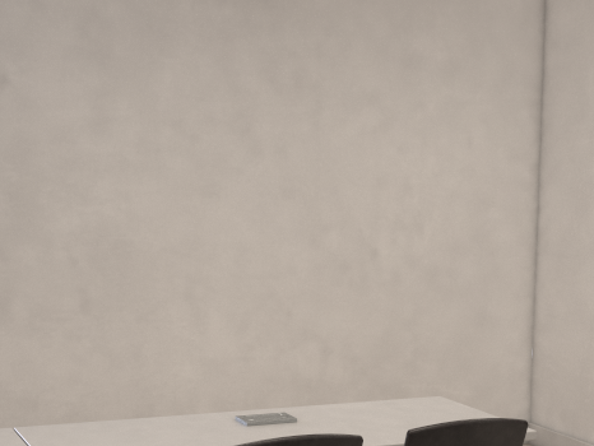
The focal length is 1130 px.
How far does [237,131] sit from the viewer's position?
19.2ft

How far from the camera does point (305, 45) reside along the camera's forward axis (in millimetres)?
5973

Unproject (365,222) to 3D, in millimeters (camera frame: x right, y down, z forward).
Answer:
(375, -4, 6180)

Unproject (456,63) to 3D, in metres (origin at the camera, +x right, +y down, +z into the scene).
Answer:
(0.91, -0.91, 6.37)

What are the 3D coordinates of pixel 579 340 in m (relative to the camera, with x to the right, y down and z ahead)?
(1.59, 0.66, 6.30)

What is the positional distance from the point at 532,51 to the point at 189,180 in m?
2.24

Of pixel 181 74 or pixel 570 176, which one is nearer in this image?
pixel 181 74

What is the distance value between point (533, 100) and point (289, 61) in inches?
62.0

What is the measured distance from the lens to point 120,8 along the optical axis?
5556 millimetres

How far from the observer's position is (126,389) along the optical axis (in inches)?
223

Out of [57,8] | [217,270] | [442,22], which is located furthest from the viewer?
[442,22]

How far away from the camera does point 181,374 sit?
5.79 metres

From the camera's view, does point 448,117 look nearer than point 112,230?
No

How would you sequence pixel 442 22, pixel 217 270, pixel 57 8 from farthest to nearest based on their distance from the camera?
pixel 442 22 > pixel 217 270 > pixel 57 8

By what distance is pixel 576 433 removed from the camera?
6.32 meters

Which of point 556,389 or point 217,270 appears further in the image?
point 556,389

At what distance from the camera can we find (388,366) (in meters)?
6.29

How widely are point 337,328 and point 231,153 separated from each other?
44.3 inches

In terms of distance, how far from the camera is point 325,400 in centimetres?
614

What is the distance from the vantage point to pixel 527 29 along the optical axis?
6.55m

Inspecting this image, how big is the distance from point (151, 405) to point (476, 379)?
6.40 feet

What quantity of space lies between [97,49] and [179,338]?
1498mm

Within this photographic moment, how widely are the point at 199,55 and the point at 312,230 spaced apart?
1103 millimetres
